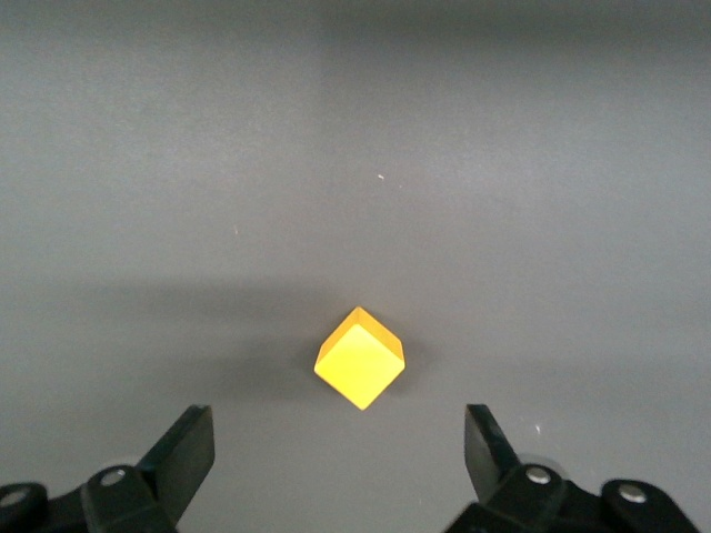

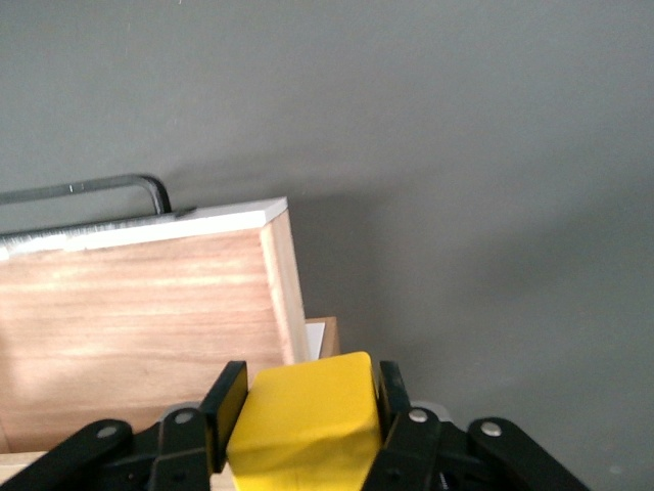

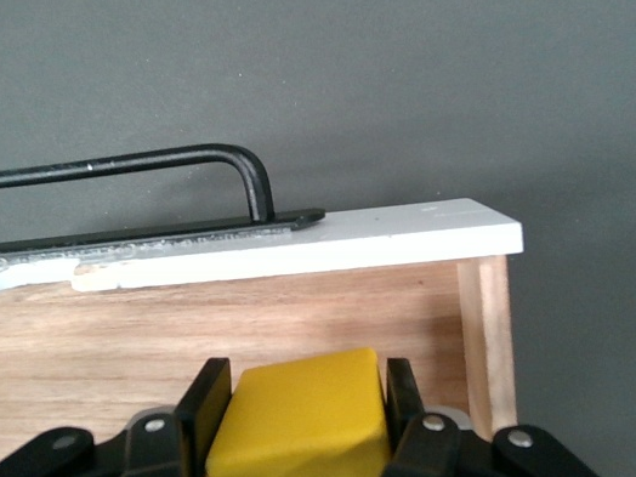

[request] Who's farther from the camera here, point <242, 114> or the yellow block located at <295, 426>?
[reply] point <242, 114>
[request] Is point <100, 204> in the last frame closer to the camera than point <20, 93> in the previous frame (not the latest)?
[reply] yep
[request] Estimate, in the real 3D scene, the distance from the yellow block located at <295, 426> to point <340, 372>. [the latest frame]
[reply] 2.6 cm
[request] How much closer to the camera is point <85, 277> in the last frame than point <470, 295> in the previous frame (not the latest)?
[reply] 30.6 cm
